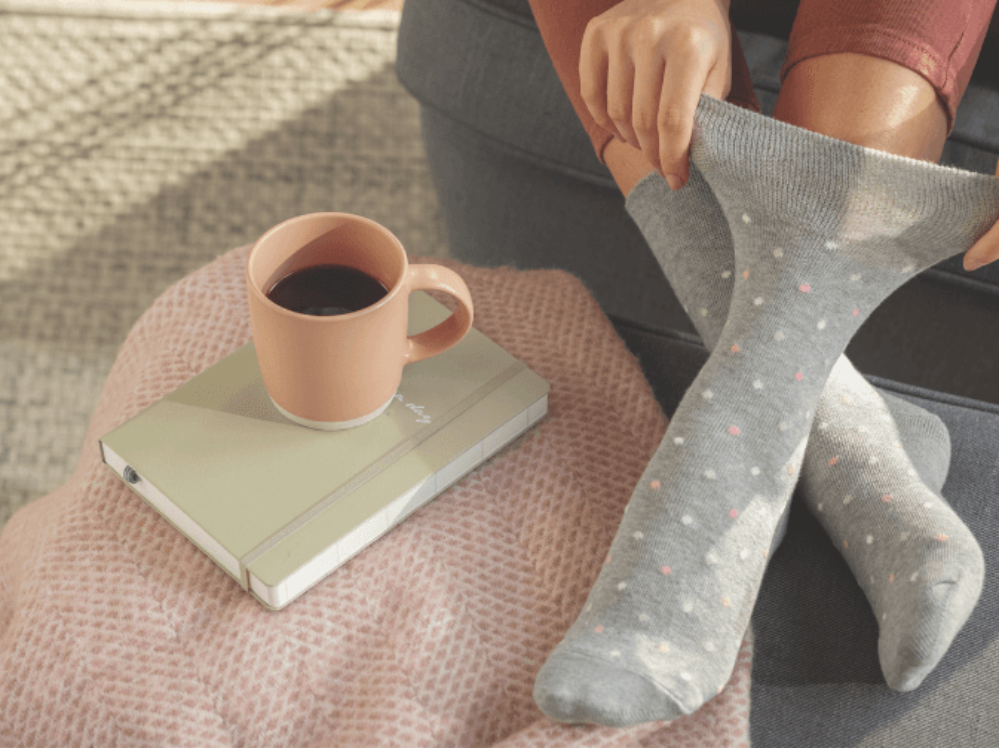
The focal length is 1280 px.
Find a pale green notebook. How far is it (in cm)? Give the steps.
Location: (316, 474)
Endpoints: (147, 500), (544, 398)
Apparent span = √((544 − 147)² + (500 − 398)²) = 410 px
Real span ≈ 21.4 cm
Distance from the camera = focal length × real span / apparent span = 1280 × 21.4 / 410 = 66.8 cm
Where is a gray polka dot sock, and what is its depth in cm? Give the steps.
Location: (750, 401)
Endpoints: (607, 722), (866, 152)
Apparent span = √((866 − 607)² + (722 − 152)²) = 626 px
Real span ≈ 32.5 cm
Distance from the camera = focal length × real span / apparent span = 1280 × 32.5 / 626 = 66.5 cm
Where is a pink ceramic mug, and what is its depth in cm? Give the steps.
Location: (348, 342)
Endpoints: (327, 428), (356, 217)
Apparent span = √((356 − 327)² + (428 − 217)²) = 213 px
Real span ≈ 10.7 cm
Distance from the camera = focal length × real span / apparent span = 1280 × 10.7 / 213 = 64.3 cm
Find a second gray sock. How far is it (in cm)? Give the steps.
Location: (843, 411)
Endpoints: (656, 175), (959, 625)
Apparent span = √((959 − 656)² + (625 − 175)²) = 543 px
Real span ≈ 30.3 cm
Distance from the camera = focal length × real span / apparent span = 1280 × 30.3 / 543 = 71.4 cm
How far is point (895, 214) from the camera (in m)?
0.66
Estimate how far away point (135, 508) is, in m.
0.68
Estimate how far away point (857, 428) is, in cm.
71.5
